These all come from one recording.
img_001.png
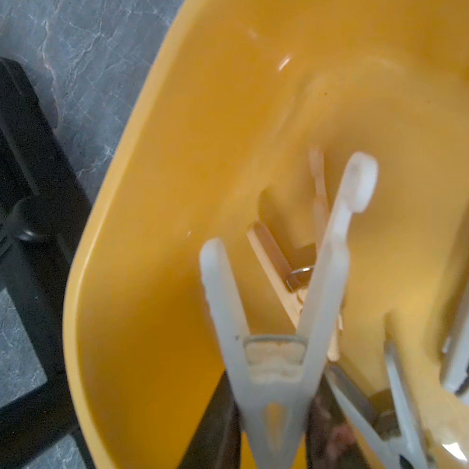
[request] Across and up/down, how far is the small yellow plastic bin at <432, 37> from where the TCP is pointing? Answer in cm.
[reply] 4.7 centimetres right and 8.6 centimetres up
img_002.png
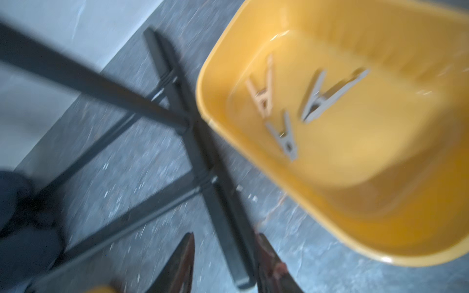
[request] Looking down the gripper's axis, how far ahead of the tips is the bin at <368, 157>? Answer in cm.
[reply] 8.8 centimetres
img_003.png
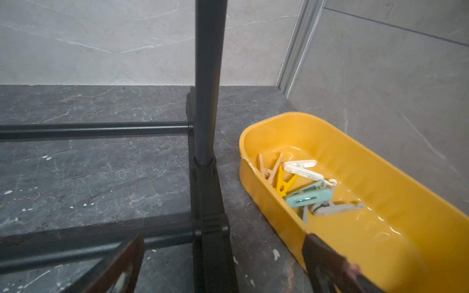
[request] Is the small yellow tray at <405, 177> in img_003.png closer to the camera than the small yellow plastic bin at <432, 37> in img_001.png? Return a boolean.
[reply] False
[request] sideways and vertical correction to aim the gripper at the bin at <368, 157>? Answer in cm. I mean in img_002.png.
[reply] 14.8 centimetres right and 0.2 centimetres up
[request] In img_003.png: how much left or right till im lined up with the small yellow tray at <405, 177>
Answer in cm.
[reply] 21.6 centimetres right
